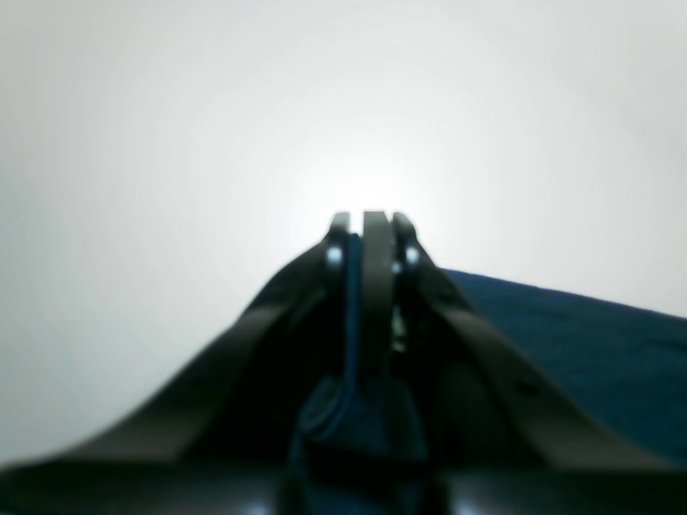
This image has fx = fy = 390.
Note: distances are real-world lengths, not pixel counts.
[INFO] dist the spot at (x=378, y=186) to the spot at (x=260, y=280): 7.7 centimetres
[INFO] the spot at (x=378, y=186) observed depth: 20.3 centimetres
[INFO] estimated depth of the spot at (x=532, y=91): 22.2 centimetres
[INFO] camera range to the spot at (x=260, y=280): 18.7 centimetres
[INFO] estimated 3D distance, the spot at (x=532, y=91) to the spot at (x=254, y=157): 16.4 centimetres
